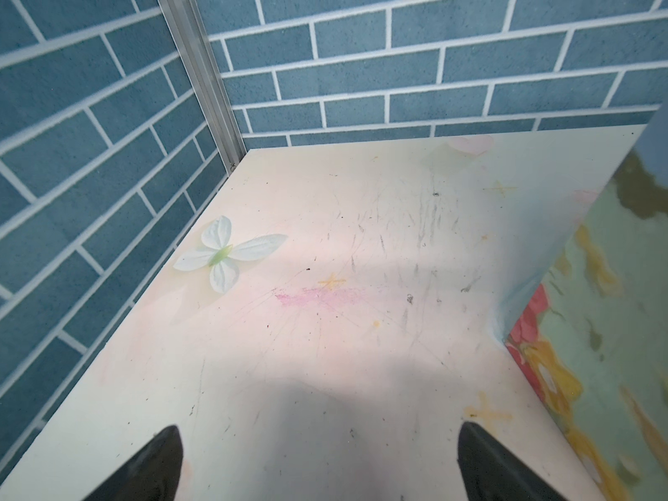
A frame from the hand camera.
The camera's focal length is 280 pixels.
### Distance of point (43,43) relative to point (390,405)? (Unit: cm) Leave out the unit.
38.4

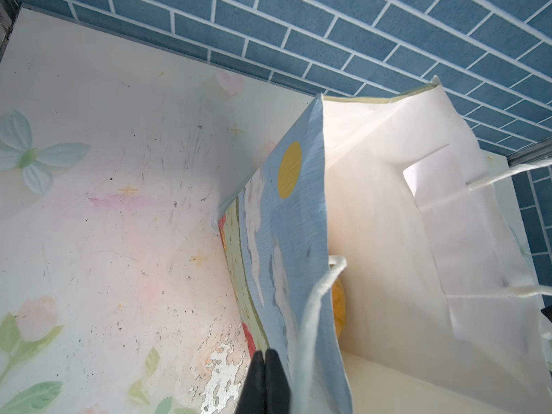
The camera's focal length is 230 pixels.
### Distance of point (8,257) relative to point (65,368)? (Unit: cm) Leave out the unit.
14.5

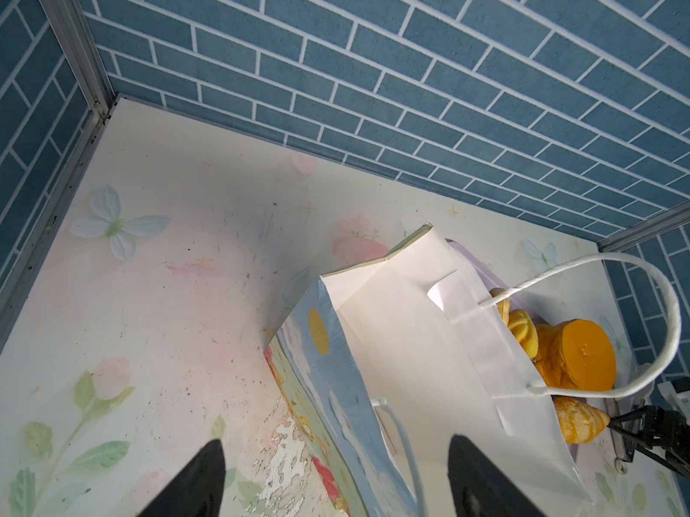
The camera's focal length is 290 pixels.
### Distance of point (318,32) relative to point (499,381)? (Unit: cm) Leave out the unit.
47.5

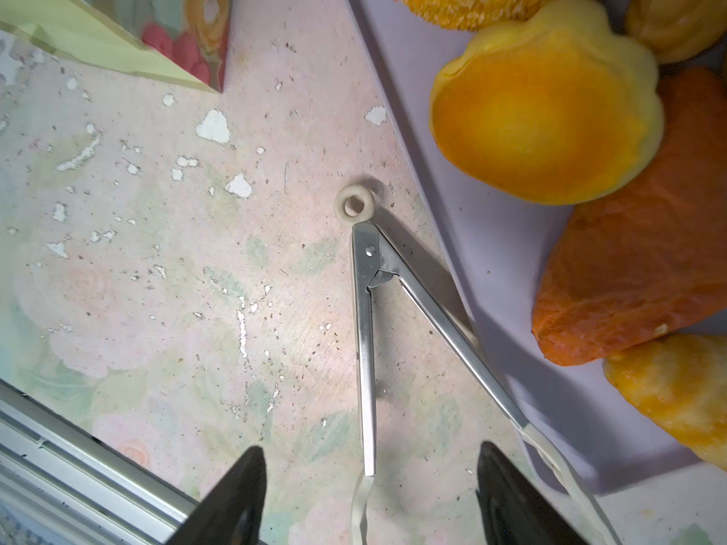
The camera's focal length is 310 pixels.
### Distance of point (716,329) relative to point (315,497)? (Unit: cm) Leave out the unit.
28.8

